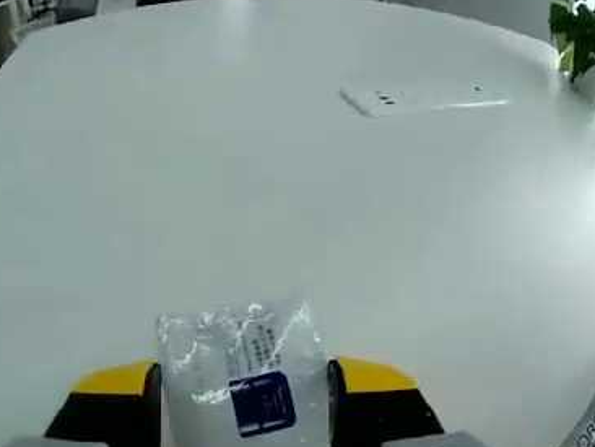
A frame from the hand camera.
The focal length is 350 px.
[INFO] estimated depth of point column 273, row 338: 0.127 metres
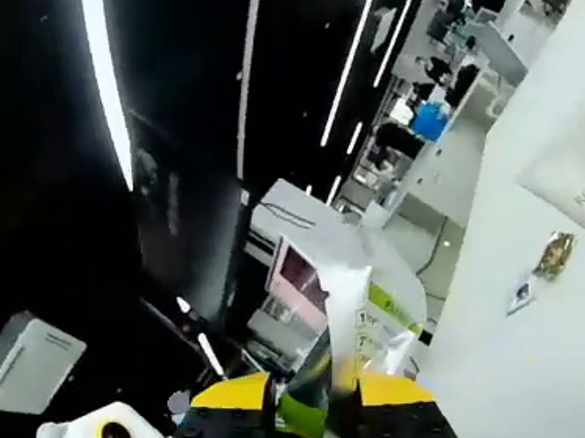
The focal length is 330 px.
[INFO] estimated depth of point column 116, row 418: 0.164 metres
